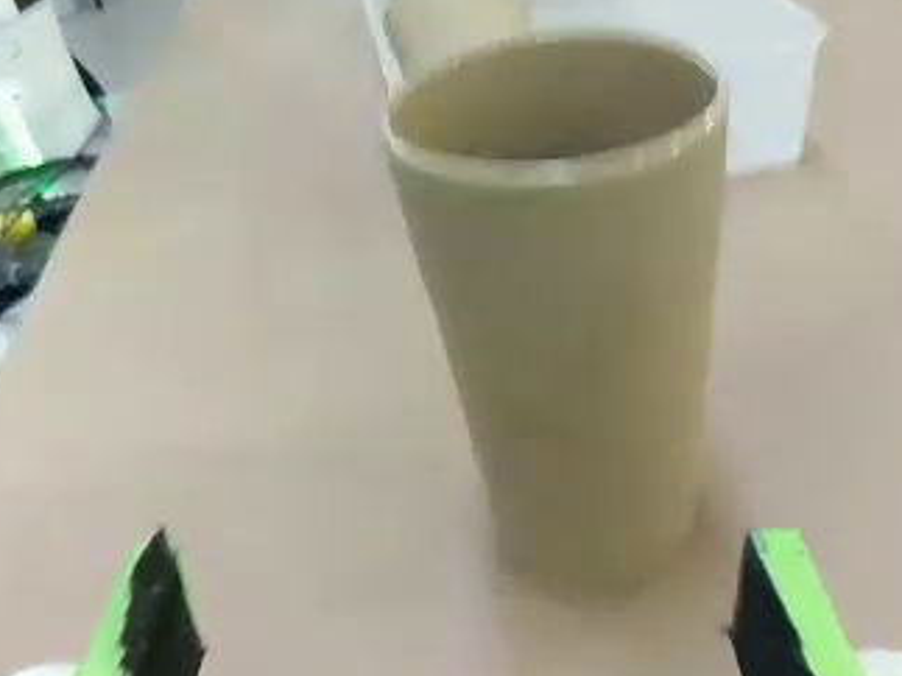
- Looking at the tan cup seen at (579, 314), how wide is it? Reply in plain English.
- Close to 69 millimeters.
- Find the distance between the tan cup seen at (579, 314) and the camera. Reply in plain English.
- Roughly 233 millimeters from the viewpoint.
